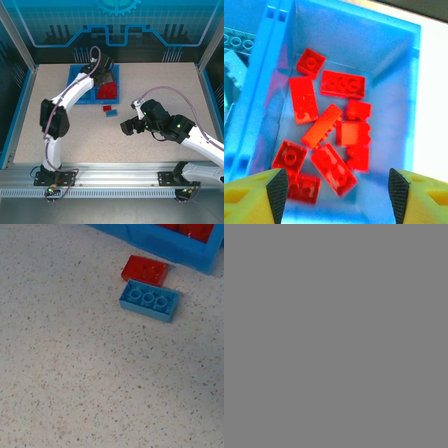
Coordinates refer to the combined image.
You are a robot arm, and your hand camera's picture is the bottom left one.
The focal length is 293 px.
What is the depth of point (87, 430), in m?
0.33
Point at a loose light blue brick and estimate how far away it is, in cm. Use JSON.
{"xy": [148, 299], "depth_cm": 35.4}
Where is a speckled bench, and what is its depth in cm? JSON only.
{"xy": [5, 384], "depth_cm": 37.1}
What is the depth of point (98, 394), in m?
0.34
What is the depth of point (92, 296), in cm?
38.7
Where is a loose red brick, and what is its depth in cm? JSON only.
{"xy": [144, 269], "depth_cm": 35.8}
